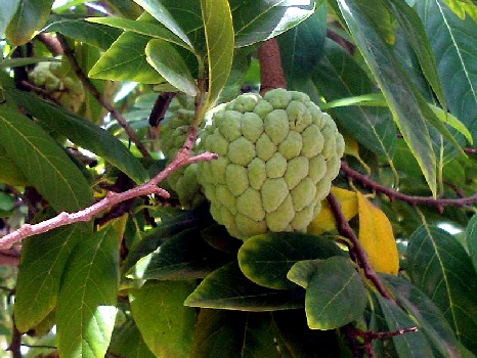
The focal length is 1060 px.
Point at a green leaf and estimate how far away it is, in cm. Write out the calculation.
Location: (82, 133)
Edges: (8, 89), (147, 174)
Span in pixels = sqrt((147 - 8)^2 + (174 - 89)^2) = 163 px
Actual span ≈ 10.3 cm
Distance from the camera = focal length * actual span / span in pixels = 1060 * 10.3 / 163 = 67.0 cm
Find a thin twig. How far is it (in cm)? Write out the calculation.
Location: (100, 96)
Edges: (56, 34), (148, 157)
Span in pixels = sqrt((148 - 56)^2 + (157 - 34)^2) = 154 px
Actual span ≈ 11.5 cm
Distance from the camera = focal length * actual span / span in pixels = 1060 * 11.5 / 154 = 79.2 cm
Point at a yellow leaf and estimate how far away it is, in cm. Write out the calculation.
Location: (377, 237)
Edges: (359, 192), (393, 274)
Span in pixels = sqrt((393 - 359)^2 + (274 - 192)^2) = 89 px
Actual span ≈ 5.7 cm
Distance from the camera = focal length * actual span / span in pixels = 1060 * 5.7 / 89 = 67.9 cm
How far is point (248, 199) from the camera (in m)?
0.594
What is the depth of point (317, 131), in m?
0.603
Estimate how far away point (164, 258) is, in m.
0.615
